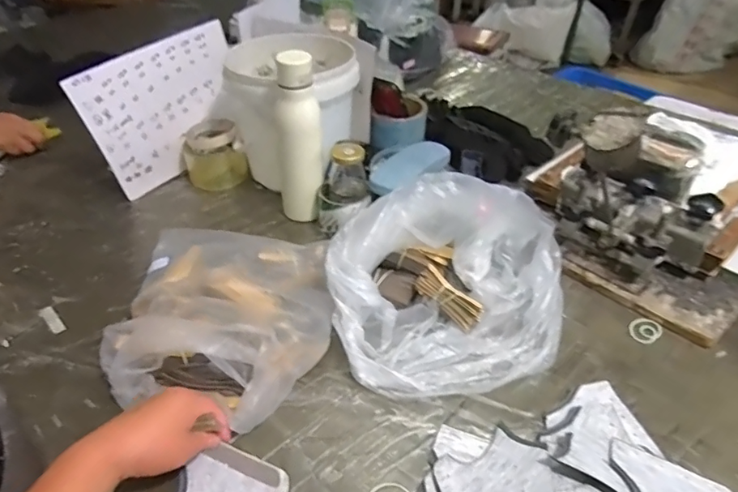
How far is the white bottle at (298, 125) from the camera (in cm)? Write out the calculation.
Endpoints: (294, 49), (304, 222)
Real size ≈ 25.6 cm
Apparent size = √((304 − 294)² + (222 − 49)²) = 173 px
Focal length ≈ 490 px
Depth = focal length × real size ÷ apparent size = 490 × 25.6 ÷ 173 = 72.5 cm
